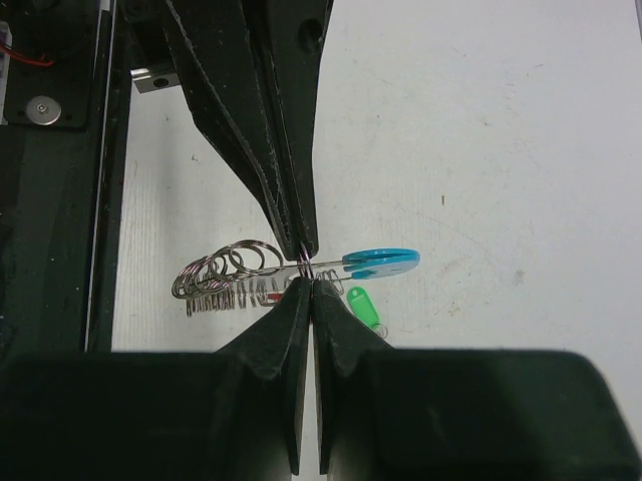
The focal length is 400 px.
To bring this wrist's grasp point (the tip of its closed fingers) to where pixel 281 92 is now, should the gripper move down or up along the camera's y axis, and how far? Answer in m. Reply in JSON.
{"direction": "up", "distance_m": 0.066}

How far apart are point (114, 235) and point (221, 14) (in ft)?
1.04

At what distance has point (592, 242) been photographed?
502mm

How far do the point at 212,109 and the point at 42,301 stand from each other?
0.975ft

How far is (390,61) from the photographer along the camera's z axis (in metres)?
0.48

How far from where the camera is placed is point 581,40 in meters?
0.56

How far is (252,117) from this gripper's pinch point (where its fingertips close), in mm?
65

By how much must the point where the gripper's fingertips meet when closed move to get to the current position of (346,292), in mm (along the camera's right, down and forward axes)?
(32, 37, 264)

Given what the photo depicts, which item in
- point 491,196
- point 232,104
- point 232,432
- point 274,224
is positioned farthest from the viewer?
point 491,196

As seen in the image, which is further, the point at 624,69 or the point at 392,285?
the point at 624,69

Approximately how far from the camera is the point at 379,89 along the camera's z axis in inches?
18.47

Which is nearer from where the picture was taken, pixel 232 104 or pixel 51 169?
pixel 232 104

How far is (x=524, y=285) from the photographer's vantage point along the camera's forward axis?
46.7 centimetres

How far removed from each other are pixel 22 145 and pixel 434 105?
0.44m

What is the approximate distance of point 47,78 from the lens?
37.7 centimetres

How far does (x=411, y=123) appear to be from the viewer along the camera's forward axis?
18.53 inches

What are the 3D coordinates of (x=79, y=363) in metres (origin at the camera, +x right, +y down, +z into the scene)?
(-0.020, 0.010, 0.033)

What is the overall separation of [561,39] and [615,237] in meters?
0.29

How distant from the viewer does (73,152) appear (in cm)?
37.5

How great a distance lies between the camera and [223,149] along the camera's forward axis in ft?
0.56

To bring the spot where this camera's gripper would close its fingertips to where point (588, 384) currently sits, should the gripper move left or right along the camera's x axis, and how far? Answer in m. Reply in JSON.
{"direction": "right", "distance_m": 0.025}

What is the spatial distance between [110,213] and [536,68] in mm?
561

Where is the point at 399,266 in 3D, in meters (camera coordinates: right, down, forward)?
(0.041, 0.014, 0.200)

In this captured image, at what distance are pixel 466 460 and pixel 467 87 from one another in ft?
1.79

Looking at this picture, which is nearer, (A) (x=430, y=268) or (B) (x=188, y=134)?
(B) (x=188, y=134)

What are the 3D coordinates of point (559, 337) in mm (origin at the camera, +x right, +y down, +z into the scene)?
(286, 117, 465)

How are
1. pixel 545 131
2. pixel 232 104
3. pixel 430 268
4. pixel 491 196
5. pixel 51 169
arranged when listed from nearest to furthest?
1. pixel 232 104
2. pixel 51 169
3. pixel 430 268
4. pixel 491 196
5. pixel 545 131
